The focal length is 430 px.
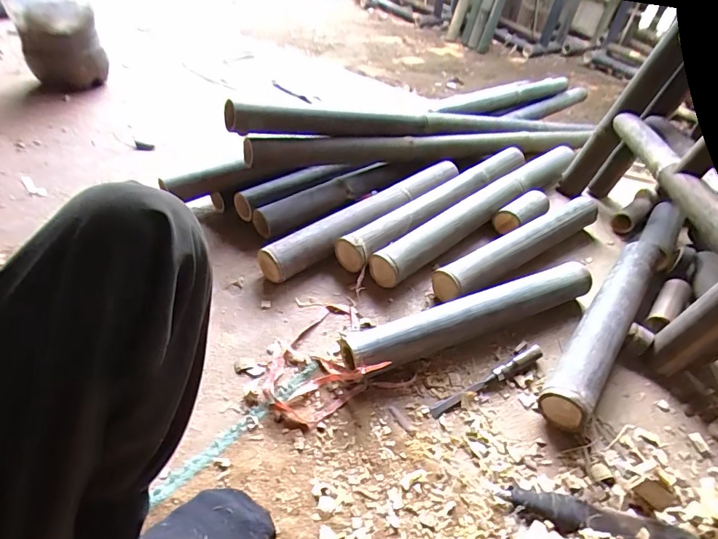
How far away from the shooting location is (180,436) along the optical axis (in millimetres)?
428

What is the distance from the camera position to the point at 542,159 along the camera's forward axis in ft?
3.994

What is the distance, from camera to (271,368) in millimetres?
713

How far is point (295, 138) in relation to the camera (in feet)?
3.175

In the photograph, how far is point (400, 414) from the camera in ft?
2.256

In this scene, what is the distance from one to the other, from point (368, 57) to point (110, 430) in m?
2.425

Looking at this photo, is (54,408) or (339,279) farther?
(339,279)

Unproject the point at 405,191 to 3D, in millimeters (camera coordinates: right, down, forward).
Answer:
(114, -189, 1054)

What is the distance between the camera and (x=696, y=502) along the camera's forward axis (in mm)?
613

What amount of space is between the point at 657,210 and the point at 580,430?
2.345ft

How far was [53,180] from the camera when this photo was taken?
1.054m

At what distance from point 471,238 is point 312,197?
40.0 cm

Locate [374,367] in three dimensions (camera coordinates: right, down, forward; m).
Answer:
(0.024, 0.149, 0.659)

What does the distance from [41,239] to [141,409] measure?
153 millimetres

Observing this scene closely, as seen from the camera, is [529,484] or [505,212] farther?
[505,212]

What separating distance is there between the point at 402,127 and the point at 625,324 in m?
0.664

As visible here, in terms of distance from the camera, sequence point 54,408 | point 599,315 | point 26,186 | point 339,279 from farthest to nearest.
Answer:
point 26,186, point 339,279, point 599,315, point 54,408

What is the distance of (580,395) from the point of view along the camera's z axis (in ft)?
2.160

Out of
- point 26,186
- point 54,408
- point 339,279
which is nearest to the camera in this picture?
point 54,408

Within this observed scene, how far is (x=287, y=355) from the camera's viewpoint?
74.8 centimetres

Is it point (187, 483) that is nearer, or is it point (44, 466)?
point (44, 466)

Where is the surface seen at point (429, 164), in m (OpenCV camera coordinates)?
(0.185, -0.276, 1.142)

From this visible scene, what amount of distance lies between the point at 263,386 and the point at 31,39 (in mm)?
1280
